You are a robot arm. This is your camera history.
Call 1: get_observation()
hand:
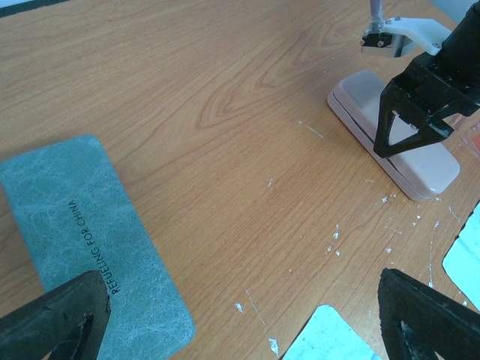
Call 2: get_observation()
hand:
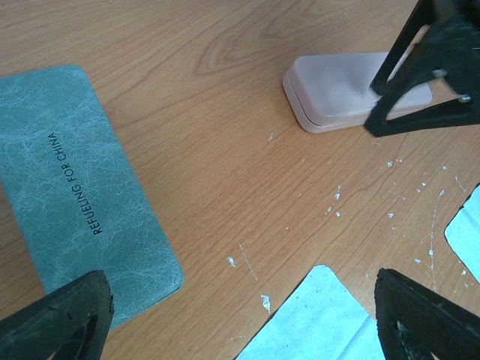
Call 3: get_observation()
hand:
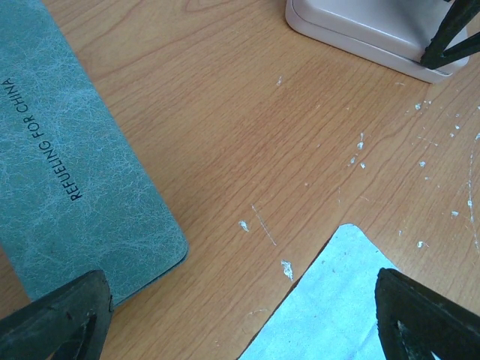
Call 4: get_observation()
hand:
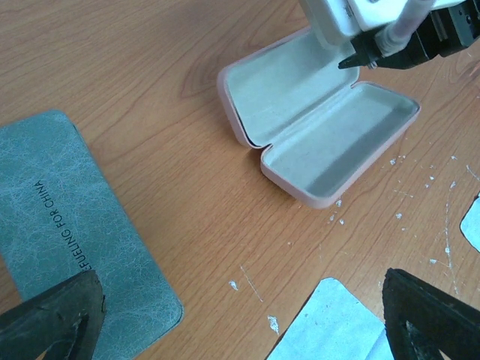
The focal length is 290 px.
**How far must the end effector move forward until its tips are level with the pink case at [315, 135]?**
Only counting the approach direction, the pink case at [315, 135] is forward of the fingertip plane by 187 mm.

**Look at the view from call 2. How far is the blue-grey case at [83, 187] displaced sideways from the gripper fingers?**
To be in line with the blue-grey case at [83, 187], the fingertips should slide 90 mm left.

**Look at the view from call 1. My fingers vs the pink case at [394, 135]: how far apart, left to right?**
The side offset from the fingertips to the pink case at [394, 135] works out to 164 mm right.

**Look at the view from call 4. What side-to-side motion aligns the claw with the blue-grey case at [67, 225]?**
Compared with the fingertips, the blue-grey case at [67, 225] sits off to the side by 100 mm left.

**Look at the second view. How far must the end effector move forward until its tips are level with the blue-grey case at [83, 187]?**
The remaining forward travel before the fingers are even with the blue-grey case at [83, 187] is 76 mm.

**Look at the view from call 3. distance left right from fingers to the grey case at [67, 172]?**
Laterally, the grey case at [67, 172] lies away from the gripper tips by 78 mm left.

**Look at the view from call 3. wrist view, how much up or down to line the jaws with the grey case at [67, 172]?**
In the gripper's frame, the grey case at [67, 172] sits relative to its pointing line, up or down, at 20 mm up.

